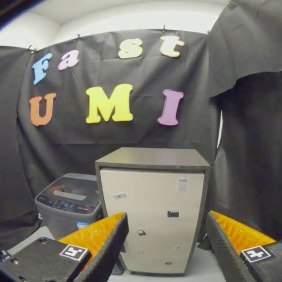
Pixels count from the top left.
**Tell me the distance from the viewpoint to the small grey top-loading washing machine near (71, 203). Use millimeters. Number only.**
635

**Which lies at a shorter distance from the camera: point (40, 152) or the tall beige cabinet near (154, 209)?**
tall beige cabinet near (154, 209)

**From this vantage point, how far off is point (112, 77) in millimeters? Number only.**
1075

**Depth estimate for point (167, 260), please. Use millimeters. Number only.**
538

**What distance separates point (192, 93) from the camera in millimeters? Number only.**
1032

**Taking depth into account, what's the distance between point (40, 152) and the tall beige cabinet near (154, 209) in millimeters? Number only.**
1227

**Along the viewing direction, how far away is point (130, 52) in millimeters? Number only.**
1036

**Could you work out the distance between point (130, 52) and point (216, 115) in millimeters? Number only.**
863

